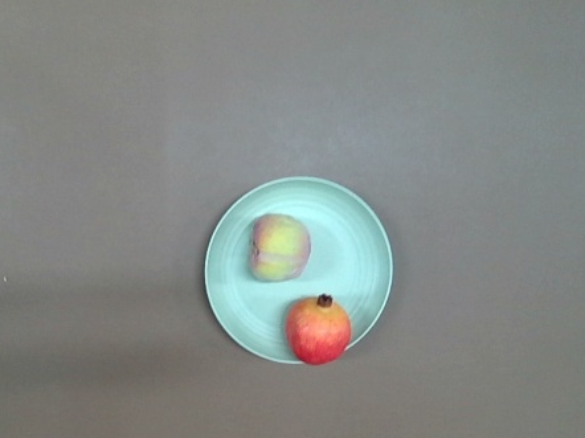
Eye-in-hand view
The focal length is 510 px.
For grasp planning: is the width of the fruit at pixel (316, 320) less than 0.1 meters? Answer: yes
If the green plate at pixel (348, 267) marks the destination, how far should the fruit at pixel (316, 320) travel left/right, up/down and forward/back as the camera sees it? In metres, please. Roughly is fine. Count left and up and forward as positive. Answer: [-0.05, +0.06, +0.05]
